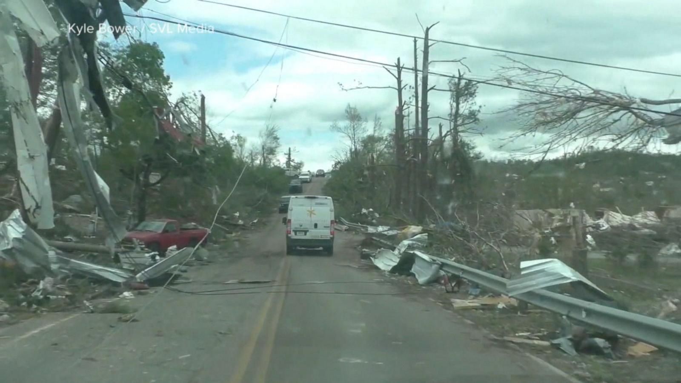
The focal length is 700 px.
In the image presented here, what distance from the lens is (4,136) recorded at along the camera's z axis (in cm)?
2731

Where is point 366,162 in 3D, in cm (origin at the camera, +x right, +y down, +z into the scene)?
(256, -285, 6825)

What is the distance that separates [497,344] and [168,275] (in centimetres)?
1048

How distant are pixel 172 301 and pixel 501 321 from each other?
6739 millimetres

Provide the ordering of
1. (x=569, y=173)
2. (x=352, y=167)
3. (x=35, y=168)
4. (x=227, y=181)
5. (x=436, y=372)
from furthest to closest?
(x=352, y=167), (x=227, y=181), (x=569, y=173), (x=35, y=168), (x=436, y=372)

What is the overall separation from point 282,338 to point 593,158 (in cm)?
830

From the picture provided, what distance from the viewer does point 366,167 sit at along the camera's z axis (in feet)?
169

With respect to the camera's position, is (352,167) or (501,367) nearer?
(501,367)

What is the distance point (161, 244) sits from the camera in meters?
27.9

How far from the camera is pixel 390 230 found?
30.4 meters

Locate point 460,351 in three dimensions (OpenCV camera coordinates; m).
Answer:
(1.60, 2.14, 9.32)

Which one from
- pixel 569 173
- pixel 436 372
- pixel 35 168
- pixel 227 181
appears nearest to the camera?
pixel 436 372

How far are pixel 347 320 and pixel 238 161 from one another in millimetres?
38303

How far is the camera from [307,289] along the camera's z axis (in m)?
16.7

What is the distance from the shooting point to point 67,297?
14.2 metres

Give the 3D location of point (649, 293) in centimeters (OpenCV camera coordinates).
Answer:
(619, 204, 1398)

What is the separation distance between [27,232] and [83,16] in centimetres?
513

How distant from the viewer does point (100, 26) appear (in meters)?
15.1

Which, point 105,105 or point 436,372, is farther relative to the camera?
point 105,105

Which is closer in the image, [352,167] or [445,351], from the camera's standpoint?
[445,351]

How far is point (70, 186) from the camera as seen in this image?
36.3 meters

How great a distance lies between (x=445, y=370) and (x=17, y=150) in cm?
1018

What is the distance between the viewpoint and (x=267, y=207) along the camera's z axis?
225ft
